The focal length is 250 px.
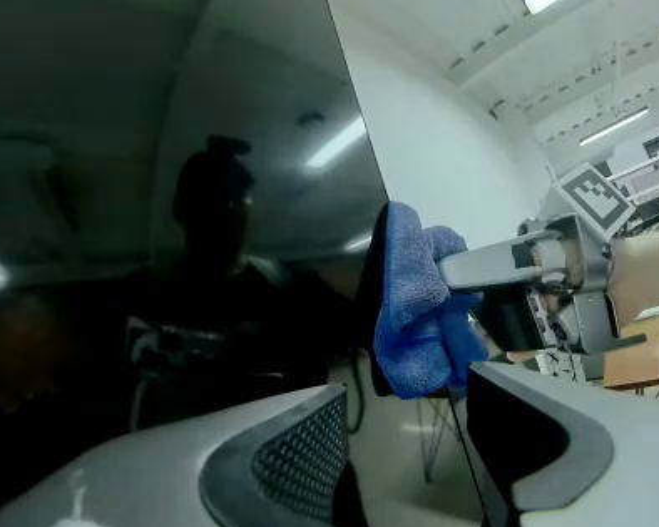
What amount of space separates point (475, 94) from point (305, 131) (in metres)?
2.675

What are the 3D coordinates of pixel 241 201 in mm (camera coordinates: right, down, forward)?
(-47, -32, 135)

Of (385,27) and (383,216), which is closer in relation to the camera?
(383,216)

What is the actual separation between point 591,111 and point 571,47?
73.69 inches

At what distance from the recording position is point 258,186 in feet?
0.463

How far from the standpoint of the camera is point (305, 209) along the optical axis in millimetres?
153

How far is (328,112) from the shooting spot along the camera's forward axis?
0.607 feet

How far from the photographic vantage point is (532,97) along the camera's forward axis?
1.867 m

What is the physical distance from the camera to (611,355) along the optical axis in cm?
58.0

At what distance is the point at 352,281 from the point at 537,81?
311.5 centimetres

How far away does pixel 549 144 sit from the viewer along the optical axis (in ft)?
9.606

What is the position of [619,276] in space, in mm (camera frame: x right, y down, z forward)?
(221, 15, 114)

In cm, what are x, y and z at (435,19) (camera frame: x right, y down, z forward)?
(57.4, -161.1, 113.1)

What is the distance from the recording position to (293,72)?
175 millimetres

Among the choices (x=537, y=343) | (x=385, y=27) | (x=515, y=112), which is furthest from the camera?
(x=515, y=112)

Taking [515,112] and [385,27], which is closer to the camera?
[385,27]

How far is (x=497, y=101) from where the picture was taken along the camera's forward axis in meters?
1.954

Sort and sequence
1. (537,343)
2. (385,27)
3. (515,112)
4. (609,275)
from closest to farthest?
1. (609,275)
2. (537,343)
3. (385,27)
4. (515,112)

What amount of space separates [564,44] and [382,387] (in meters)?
2.930

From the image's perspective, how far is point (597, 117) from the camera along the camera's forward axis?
2119 millimetres

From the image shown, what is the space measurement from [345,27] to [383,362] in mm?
1535

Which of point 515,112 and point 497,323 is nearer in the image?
point 497,323

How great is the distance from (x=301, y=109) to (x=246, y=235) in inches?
4.06
